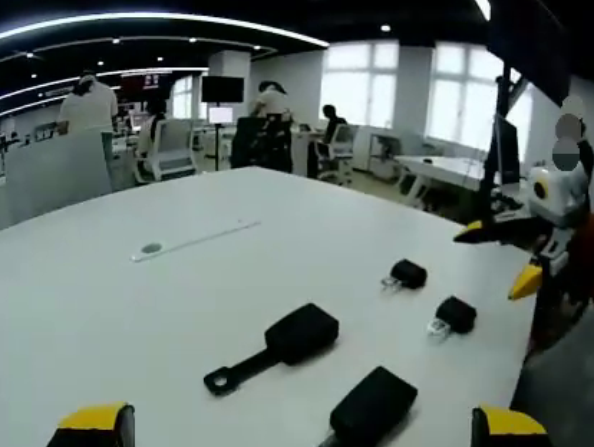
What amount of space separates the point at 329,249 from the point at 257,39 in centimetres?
542.7

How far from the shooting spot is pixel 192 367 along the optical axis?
0.284 meters

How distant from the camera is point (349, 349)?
13.17 inches

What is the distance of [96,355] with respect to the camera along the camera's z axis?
26.9cm

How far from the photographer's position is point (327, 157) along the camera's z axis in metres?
3.863

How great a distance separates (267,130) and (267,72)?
399.0 cm

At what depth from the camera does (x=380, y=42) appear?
413.8cm

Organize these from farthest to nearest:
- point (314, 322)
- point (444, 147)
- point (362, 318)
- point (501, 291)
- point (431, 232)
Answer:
point (444, 147)
point (431, 232)
point (501, 291)
point (362, 318)
point (314, 322)

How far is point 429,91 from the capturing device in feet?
12.495

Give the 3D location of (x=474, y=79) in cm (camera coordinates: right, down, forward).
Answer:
(238.4, -204.3, 331.0)

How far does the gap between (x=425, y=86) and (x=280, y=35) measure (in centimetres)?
261.9

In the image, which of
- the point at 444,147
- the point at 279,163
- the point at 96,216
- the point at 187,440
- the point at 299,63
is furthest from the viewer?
the point at 299,63

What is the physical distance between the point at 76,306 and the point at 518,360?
2.100 ft

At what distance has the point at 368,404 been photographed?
0.224 m

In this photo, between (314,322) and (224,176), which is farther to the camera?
(224,176)

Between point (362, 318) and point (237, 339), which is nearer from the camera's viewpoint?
point (237, 339)

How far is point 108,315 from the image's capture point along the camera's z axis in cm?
34.2

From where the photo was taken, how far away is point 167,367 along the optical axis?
10.89 inches

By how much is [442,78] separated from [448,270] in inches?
163.57

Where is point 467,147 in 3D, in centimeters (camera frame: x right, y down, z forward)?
(227.1, -108.6, 355.4)

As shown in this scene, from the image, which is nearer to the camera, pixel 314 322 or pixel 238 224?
pixel 314 322

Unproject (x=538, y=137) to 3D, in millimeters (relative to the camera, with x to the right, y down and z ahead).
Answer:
(2919, -1162, 2733)

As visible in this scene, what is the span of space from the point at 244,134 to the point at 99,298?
266.6 centimetres
